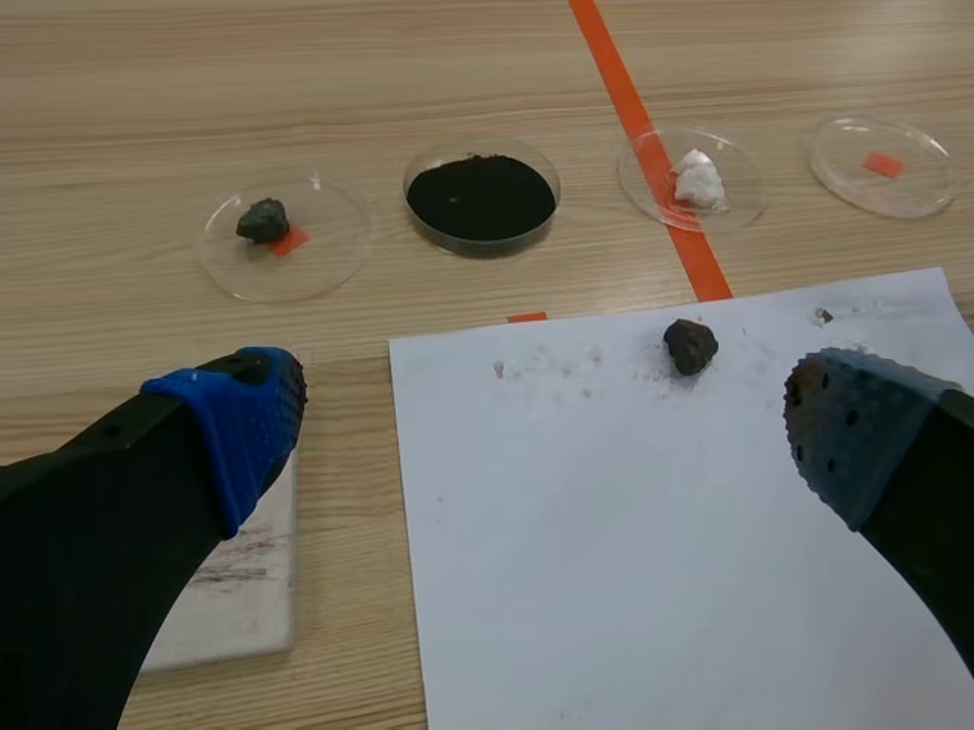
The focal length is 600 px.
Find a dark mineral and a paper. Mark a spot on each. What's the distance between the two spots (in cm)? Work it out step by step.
Dark mineral: at (691, 342), depth ≈ 28.0 cm
Paper: at (630, 563), depth ≈ 24.2 cm
Difference across the image ≈ 9.9 cm
Depth difference = 28.0 - 24.2 = 3.8 cm
Total distance = √(difference across the image² + depth difference²) = √(9.9² + 3.8²) = 10.6 cm
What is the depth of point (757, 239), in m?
0.341
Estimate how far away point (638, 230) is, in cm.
34.0
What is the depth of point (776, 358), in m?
0.298
